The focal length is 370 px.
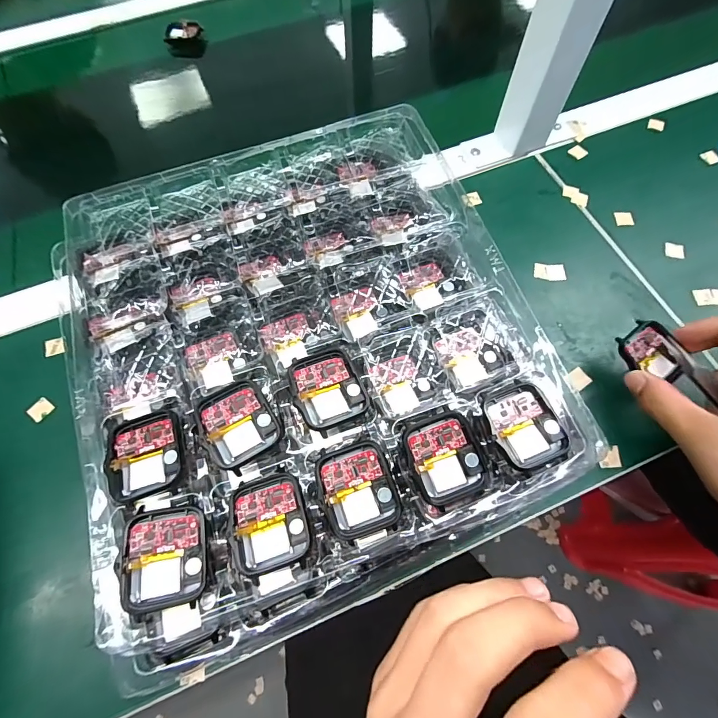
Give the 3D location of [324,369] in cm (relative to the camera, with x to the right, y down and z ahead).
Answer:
(-2.0, 0.6, 21.5)

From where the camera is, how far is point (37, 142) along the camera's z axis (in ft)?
2.580

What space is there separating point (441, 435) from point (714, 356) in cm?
26.9

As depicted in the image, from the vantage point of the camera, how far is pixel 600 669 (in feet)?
0.408

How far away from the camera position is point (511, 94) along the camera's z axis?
1.176ft

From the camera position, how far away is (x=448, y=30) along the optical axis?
105.3cm

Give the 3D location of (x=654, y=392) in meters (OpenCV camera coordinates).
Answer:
(0.198, 0.022, 0.251)

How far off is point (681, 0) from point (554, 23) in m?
1.708

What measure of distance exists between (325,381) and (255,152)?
0.637 feet

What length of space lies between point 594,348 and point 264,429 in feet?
0.882

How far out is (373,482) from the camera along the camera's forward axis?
0.638 feet

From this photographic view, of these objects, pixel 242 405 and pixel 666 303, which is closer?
pixel 242 405

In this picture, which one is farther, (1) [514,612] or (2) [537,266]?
(2) [537,266]

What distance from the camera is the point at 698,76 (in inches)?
18.69

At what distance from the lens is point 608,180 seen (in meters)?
0.378

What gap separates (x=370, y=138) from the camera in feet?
0.949

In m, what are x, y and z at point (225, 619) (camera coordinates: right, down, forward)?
(-0.065, 0.126, 0.182)

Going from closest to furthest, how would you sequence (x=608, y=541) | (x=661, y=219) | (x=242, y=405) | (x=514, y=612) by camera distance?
(x=514, y=612) → (x=242, y=405) → (x=661, y=219) → (x=608, y=541)

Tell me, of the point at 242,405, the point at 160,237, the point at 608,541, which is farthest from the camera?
the point at 608,541

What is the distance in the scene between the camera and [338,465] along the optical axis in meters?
0.194

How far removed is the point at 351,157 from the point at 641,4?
70.90 inches

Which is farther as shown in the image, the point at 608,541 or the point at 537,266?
the point at 608,541

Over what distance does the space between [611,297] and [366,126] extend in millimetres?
251
